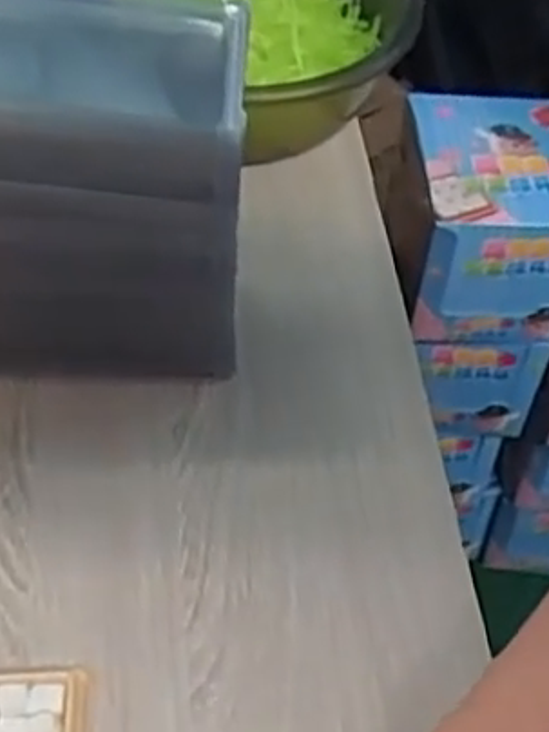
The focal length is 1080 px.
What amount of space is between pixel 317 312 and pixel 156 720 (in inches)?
9.63

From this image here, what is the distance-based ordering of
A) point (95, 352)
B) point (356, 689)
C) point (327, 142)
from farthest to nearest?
point (327, 142)
point (95, 352)
point (356, 689)

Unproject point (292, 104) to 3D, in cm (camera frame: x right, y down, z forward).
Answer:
(1.0, -14.5, 60.6)

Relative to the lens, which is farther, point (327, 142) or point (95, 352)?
point (327, 142)

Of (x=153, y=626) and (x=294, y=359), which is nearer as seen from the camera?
(x=153, y=626)

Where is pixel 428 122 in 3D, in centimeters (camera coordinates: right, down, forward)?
(13.2, -20.7, 92.4)

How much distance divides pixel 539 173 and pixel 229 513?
486 mm

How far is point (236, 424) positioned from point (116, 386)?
0.063 meters

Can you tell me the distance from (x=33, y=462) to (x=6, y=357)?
54 mm

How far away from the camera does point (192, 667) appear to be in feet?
1.476

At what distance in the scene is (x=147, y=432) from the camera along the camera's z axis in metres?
0.541

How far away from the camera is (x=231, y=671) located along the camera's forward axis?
1.474 feet

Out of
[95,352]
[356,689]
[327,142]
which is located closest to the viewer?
[356,689]

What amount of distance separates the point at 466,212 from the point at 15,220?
0.454m

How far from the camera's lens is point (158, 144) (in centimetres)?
44.1

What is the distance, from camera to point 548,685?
387 millimetres

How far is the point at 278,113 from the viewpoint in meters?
0.614

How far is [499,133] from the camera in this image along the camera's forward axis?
0.899m

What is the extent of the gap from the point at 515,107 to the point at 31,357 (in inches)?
22.26

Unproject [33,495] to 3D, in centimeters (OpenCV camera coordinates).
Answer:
(-11.2, 6.0, 51.0)

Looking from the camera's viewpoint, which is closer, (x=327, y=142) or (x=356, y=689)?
(x=356, y=689)

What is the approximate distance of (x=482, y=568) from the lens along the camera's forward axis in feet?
4.052

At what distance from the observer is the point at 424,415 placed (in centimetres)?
54.7
